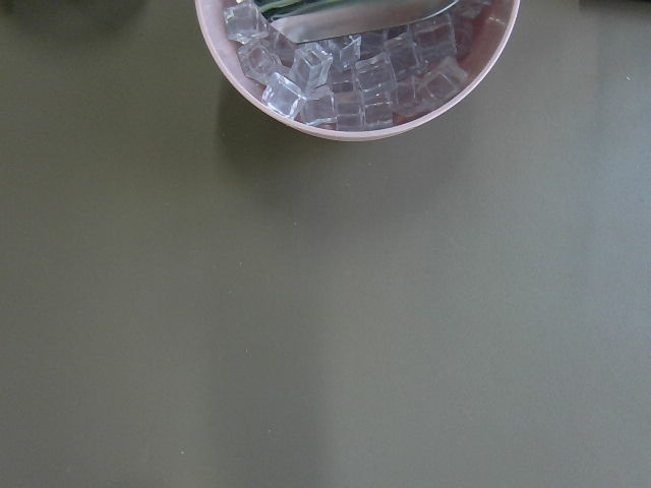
distance camera pixel (171, 258)
No need to be exact.
Answer: around 38 centimeters
Please report the distance between the lens and pixel (352, 52). No need to be exact.
Answer: around 32 centimeters
Give an estimate of the distance between pixel (419, 351) and pixel (116, 391). No need to be exact.
Answer: around 24 centimeters
distance camera pixel (114, 421)
No need to be exact.
Answer: around 37 centimeters
How far from the camera would you say pixel (236, 234) is? No need to be exact.
Answer: around 38 centimeters
